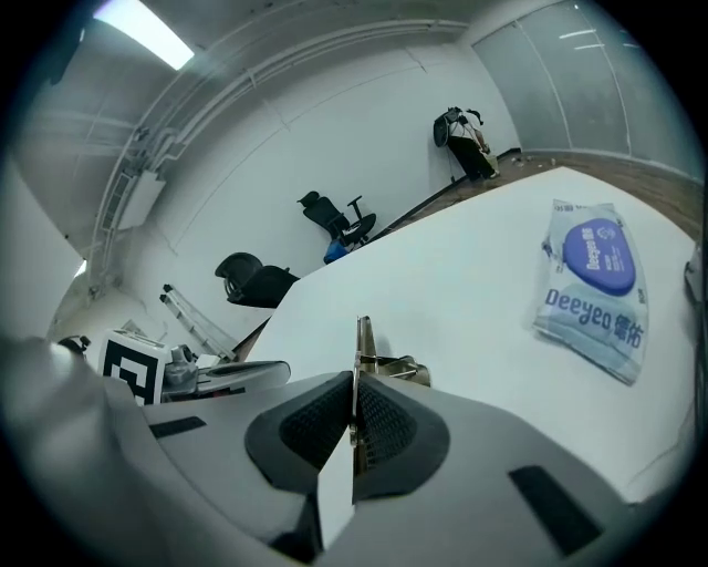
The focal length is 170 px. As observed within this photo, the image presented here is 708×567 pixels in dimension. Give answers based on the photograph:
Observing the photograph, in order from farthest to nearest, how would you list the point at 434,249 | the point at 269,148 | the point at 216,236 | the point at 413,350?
the point at 216,236
the point at 269,148
the point at 434,249
the point at 413,350

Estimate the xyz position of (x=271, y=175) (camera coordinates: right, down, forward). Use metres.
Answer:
(-1.103, -1.500, 1.837)

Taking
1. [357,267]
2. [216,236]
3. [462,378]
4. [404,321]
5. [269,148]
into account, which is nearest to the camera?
[462,378]

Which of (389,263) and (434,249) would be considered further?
(389,263)

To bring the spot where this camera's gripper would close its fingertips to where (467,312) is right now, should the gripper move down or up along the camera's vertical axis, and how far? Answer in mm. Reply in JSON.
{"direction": "up", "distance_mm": 26}

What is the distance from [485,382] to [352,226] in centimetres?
234.0

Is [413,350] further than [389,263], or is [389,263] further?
[389,263]

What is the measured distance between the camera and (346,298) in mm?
338

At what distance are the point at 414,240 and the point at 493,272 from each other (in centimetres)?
19.1

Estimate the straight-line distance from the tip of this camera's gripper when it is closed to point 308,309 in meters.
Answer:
0.32

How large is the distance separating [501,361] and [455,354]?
4.4 cm

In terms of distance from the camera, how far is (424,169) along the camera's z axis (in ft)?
7.29

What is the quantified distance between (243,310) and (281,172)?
2.24 metres

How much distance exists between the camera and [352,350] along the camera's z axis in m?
0.23

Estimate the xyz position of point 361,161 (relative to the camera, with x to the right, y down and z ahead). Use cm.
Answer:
(9.3, -179.0, 201.5)

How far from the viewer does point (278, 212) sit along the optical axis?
2.06 meters

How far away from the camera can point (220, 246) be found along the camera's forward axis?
2.03m

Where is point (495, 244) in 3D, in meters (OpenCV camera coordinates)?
(0.205, -0.064, 0.197)

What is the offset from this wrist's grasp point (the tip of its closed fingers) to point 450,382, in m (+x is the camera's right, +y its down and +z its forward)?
(0.094, 0.032, 0.020)

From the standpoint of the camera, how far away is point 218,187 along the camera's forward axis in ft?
5.56

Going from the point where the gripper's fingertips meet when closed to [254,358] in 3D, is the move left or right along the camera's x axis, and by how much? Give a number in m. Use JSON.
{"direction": "left", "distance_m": 0.261}

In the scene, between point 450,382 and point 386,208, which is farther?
point 386,208

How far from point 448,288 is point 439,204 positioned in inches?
106.41

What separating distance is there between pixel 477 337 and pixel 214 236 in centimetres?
292.9

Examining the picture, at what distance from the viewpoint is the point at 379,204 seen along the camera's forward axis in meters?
2.35

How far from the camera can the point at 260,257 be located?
2259mm

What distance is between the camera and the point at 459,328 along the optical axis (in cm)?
15.7
